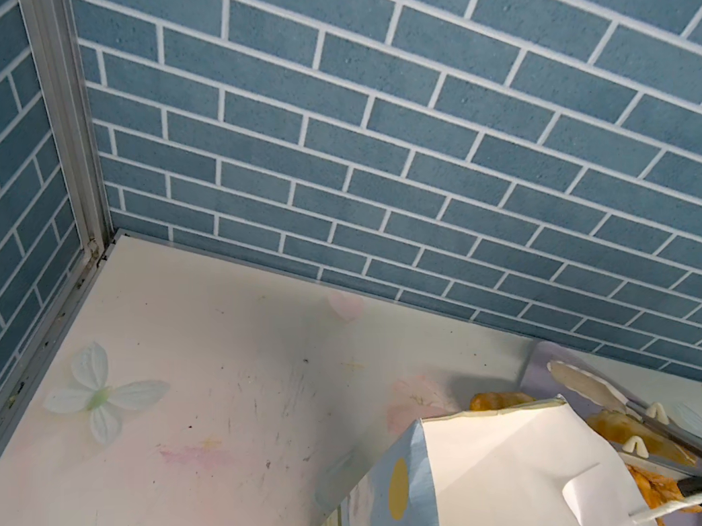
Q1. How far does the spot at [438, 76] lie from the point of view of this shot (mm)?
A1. Roughly 469 mm from the viewpoint.

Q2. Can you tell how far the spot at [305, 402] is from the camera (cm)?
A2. Approximately 52.5 cm.

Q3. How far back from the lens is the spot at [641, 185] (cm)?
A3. Roughly 53.2 cm from the viewpoint.

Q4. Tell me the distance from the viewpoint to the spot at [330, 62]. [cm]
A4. Approximately 46.9 cm.

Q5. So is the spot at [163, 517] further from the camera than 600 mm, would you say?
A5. No.

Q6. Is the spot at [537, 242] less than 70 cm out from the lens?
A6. Yes.

